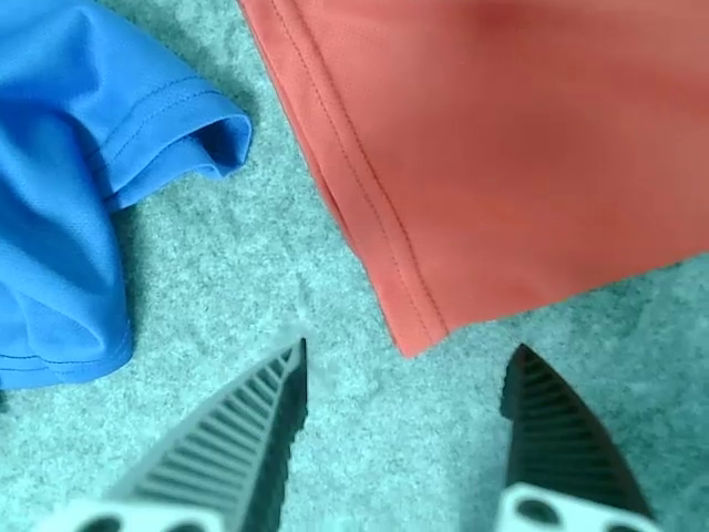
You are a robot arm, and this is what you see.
In terms of distance from the camera, does pixel (367, 395) exceed pixel (170, 460)? Answer yes or no. Yes.
In terms of distance from the camera, does pixel (536, 514) exceed pixel (324, 87)? Answer yes or no. No.
In terms of distance from the camera, does pixel (551, 510) exceed pixel (257, 42)? Answer yes or no. No.
